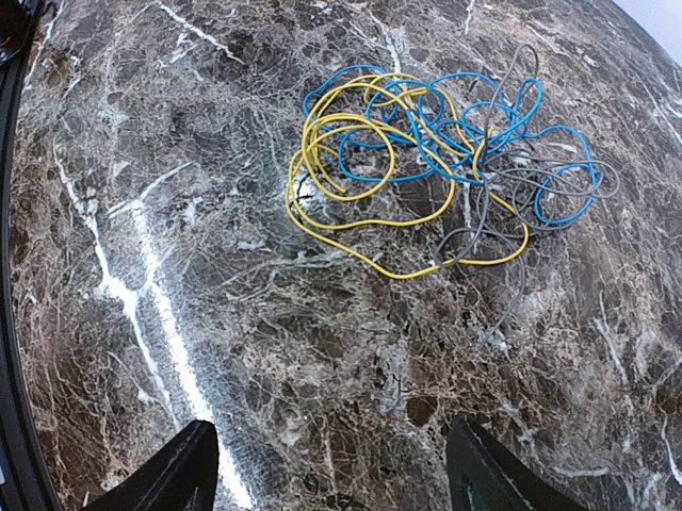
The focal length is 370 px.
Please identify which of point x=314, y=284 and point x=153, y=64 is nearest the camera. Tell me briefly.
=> Comparing how far point x=314, y=284 and point x=153, y=64 are from the camera, the nearer is point x=314, y=284.
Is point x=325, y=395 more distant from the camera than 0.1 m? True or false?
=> true
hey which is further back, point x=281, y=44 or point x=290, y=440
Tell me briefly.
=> Measured from the camera, the farther of point x=281, y=44 and point x=290, y=440 is point x=281, y=44.
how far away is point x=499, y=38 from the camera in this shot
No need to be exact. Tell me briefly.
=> Point x=499, y=38 has a depth from the camera of 0.25 m.
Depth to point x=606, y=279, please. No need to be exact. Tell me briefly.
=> The distance from the camera to point x=606, y=279 is 0.18 m.
